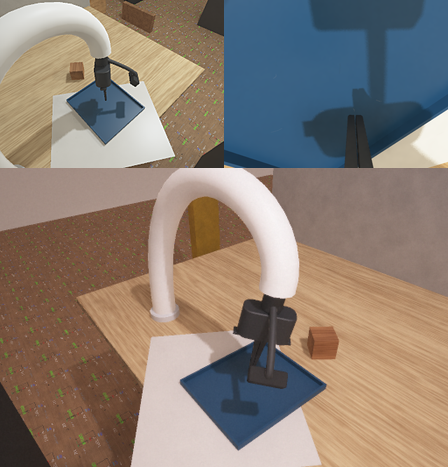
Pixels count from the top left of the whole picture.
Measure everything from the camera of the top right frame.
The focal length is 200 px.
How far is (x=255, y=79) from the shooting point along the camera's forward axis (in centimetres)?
15.0

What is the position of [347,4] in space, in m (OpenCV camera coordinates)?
(0.007, -0.052, 0.129)

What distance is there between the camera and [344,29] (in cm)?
14.0

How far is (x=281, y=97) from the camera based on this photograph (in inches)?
6.51

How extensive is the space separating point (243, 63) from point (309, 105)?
6.5 centimetres

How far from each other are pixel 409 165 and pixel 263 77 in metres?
0.259

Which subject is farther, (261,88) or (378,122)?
(378,122)

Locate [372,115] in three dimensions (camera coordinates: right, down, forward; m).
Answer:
(0.037, 0.033, 0.204)

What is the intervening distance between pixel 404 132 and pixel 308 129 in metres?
0.106

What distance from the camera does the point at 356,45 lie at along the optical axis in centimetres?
15.0

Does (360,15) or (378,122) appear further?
(378,122)

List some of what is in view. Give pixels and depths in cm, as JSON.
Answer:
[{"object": "tray", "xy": [326, 74], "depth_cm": 16.0}]

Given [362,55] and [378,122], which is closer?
[362,55]

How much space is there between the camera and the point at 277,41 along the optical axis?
13.5cm

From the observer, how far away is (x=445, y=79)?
0.636 ft

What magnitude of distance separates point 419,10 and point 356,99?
0.090 meters

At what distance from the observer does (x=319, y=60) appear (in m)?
0.151

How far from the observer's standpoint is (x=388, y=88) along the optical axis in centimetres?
18.5
